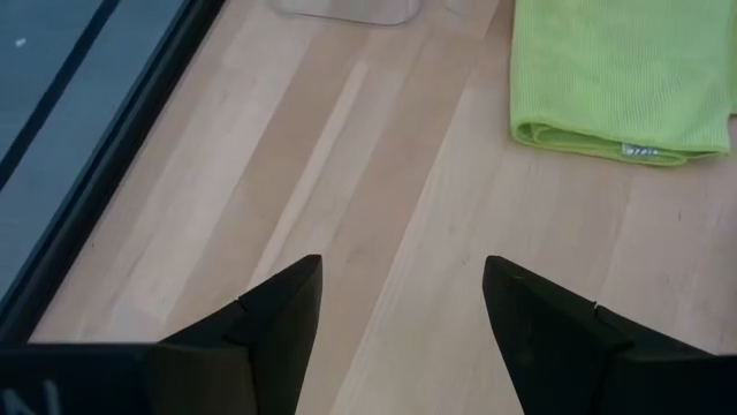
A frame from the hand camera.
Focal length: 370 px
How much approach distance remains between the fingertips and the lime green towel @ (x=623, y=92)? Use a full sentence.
Depth-wise, along the approach, the lime green towel @ (x=623, y=92) lies in front of the fingers by 20.1 centimetres.
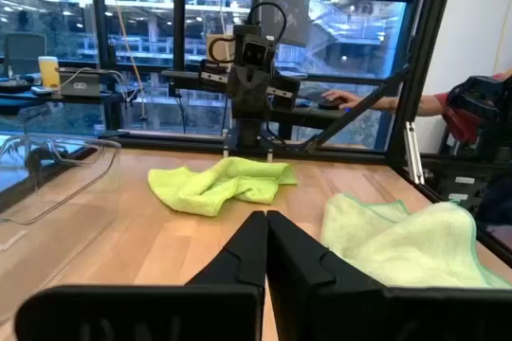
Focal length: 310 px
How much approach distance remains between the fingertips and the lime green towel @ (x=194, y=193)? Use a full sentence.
Depth-wise, along the approach, the lime green towel @ (x=194, y=193) lies in front of the fingers by 38.2 centimetres.
